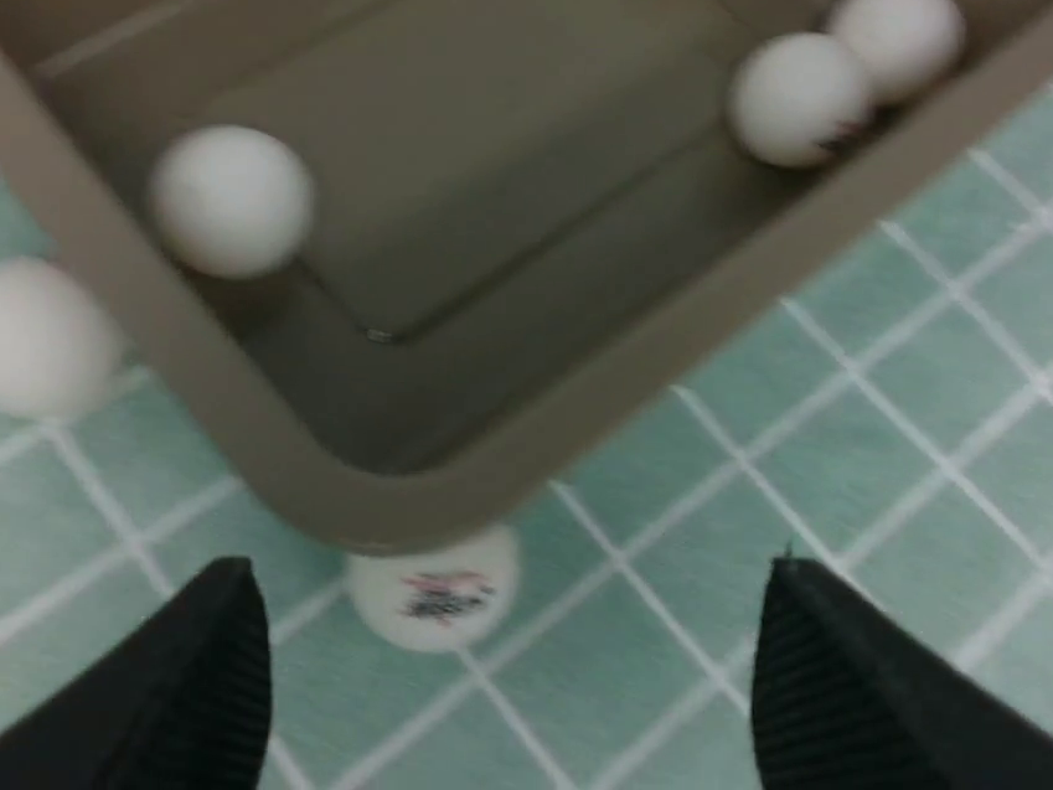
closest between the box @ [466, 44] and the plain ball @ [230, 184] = the plain ball
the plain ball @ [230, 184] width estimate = 0.04 m
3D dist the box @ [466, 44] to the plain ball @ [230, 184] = 0.11 m
